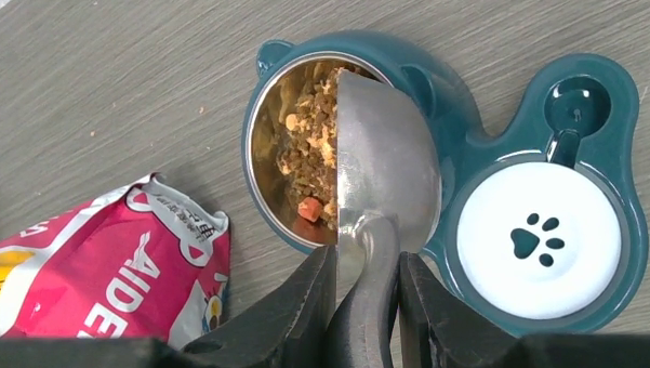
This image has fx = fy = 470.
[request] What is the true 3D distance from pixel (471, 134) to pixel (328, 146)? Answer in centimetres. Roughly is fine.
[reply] I'd say 9 centimetres.
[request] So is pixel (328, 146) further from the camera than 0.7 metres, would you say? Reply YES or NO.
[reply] NO.
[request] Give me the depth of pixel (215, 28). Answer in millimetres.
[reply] Maybe 423 millimetres.
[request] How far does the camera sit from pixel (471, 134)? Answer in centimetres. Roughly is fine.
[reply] Depth: 27 centimetres.
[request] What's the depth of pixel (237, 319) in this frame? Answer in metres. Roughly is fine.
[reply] Looks like 0.09 metres.
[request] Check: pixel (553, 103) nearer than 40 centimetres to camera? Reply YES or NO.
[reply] YES.
